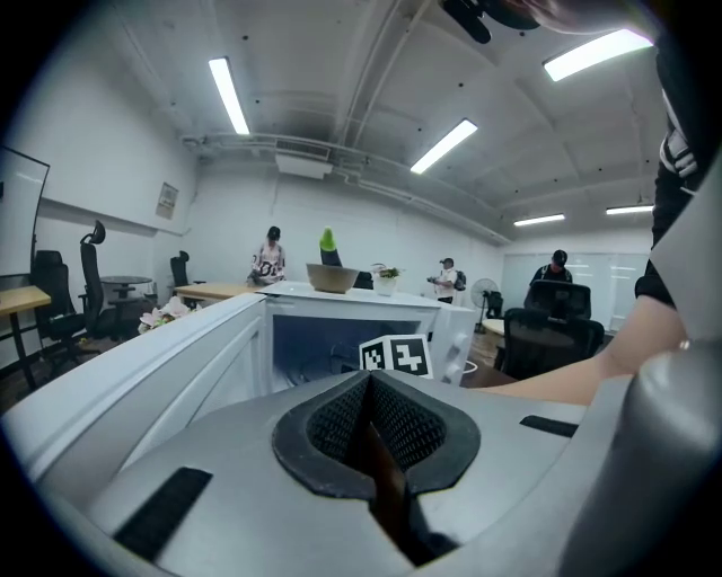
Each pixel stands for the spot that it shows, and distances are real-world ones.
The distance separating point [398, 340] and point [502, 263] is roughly 6.4m.
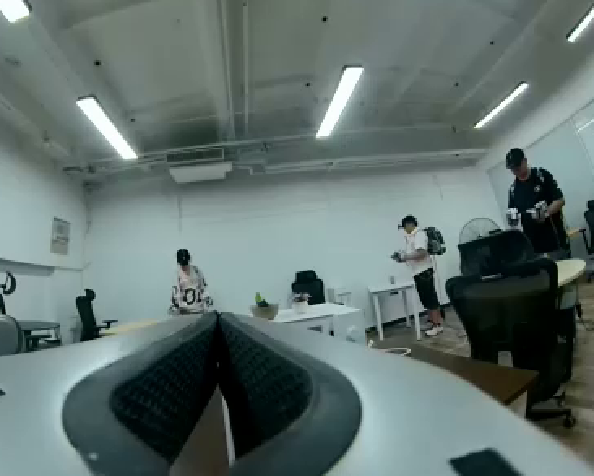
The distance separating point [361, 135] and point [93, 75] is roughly 4.6m.
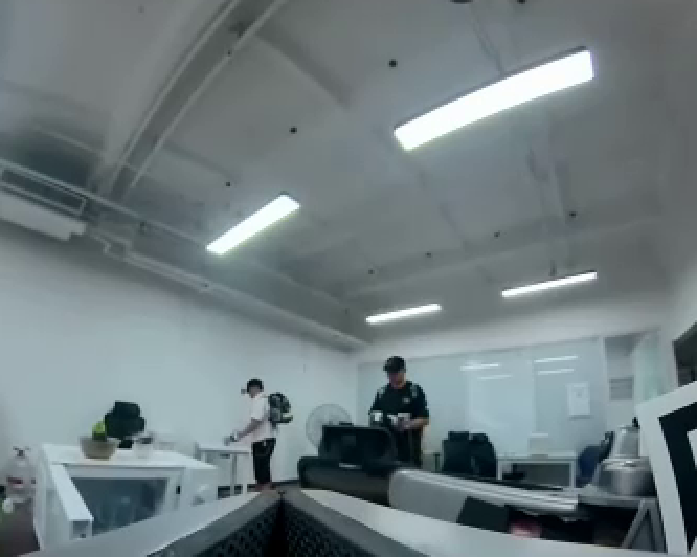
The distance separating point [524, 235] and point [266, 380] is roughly 4.5m.
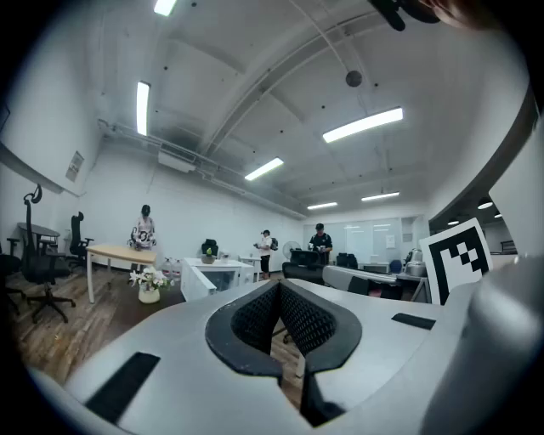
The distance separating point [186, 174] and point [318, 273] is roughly 4.1m.
